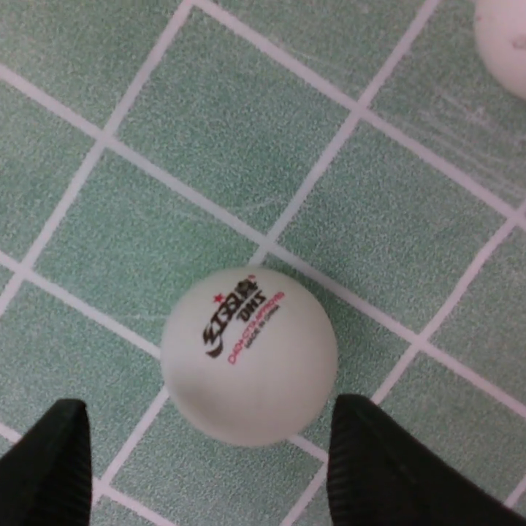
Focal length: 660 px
> Estimate the ball @ 250,338's real width, not how big it looks in the image. I need it in centimeters.
3.9 cm
> Quick one: depth of the ball @ 250,338 in centimeters?
13.5 cm
